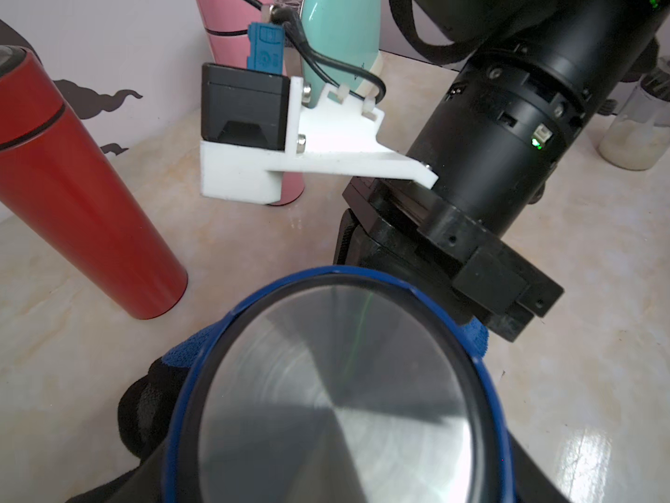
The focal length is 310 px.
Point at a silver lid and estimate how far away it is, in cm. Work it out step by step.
Location: (336, 426)
Opposite edges: (205, 400), (466, 400)
Apparent size = 466 - 205 = 261 px
True size ~ 5.5 cm
Depth = focal length * true size / apparent size = 310 * 5.5 / 261 = 6.5 cm
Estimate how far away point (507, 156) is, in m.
0.121
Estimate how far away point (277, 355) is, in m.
0.071
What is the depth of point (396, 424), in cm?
6.4
